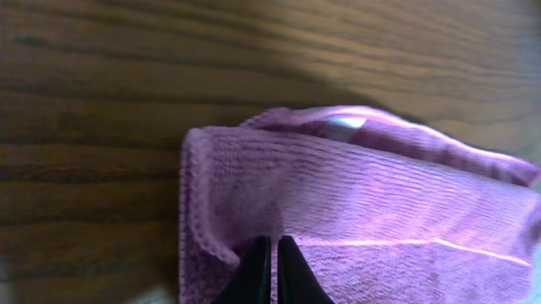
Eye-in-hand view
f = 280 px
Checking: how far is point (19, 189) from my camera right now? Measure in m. 0.068 m
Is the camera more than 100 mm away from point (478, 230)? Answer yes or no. yes
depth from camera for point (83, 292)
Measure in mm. 78 mm
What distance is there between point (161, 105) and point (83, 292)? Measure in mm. 59 mm
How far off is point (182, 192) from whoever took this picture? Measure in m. 0.085 m
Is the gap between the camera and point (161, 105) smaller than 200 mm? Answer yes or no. yes
